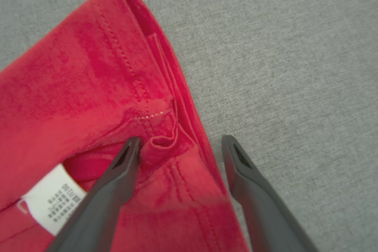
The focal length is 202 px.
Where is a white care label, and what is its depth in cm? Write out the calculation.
Position in the image: (52, 200)
Edge pixels: (35, 219), (75, 182)
Span in the image = sqrt((75 - 35)**2 + (219 - 182)**2) = 54 px
Physical span ~ 2.5 cm
Distance from the camera = focal length * physical span / span in the image = 202 * 2.5 / 54 = 9.4 cm
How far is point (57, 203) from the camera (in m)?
0.09
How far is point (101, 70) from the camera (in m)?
0.10
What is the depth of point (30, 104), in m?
0.10
